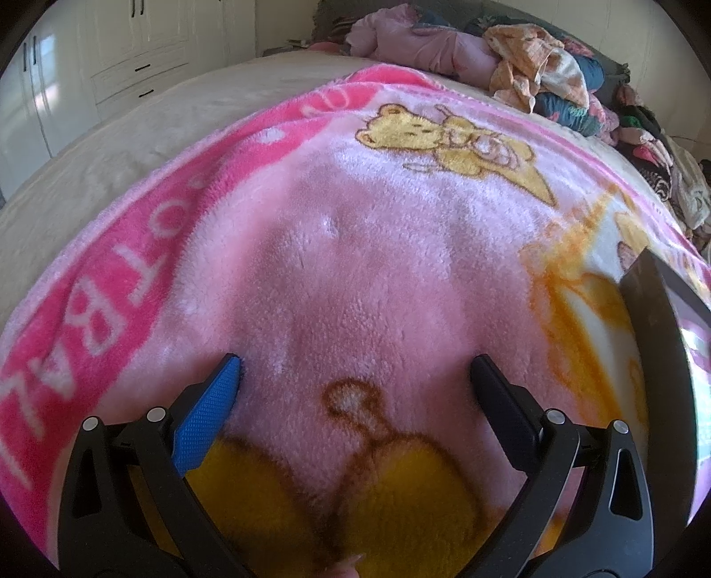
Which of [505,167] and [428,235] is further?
[505,167]

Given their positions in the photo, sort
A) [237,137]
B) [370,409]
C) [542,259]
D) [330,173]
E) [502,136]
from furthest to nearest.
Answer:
1. [502,136]
2. [237,137]
3. [330,173]
4. [542,259]
5. [370,409]

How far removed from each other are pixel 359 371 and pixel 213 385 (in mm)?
50

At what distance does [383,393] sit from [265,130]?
19.8 cm

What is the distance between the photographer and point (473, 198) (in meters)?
0.170

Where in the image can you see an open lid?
(657, 338)

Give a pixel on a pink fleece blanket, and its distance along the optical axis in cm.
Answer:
[355,250], 12.6 cm

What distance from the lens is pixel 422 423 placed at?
0.266 feet

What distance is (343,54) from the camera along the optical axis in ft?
3.227

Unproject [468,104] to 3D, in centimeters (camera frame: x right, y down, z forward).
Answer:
(18.4, -29.0, 34.8)

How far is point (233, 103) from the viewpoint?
1.190 ft

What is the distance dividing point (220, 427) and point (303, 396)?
31 millimetres

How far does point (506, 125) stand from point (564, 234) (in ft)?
0.836

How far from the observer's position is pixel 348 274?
117 mm

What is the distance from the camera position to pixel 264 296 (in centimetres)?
10.5

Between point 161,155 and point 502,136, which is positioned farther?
point 502,136

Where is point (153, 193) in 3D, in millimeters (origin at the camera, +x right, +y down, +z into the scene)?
(-144, -64, 149)

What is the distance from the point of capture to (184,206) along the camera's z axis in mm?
135

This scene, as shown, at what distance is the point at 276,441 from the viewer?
74mm
